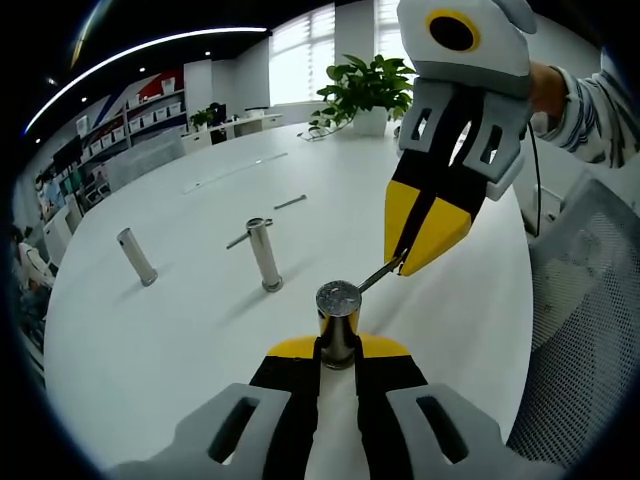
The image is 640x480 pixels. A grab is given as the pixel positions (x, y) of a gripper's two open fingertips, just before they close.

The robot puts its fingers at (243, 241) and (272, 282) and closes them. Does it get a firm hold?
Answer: Yes

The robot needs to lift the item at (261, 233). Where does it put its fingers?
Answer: [[248, 247], [284, 261]]

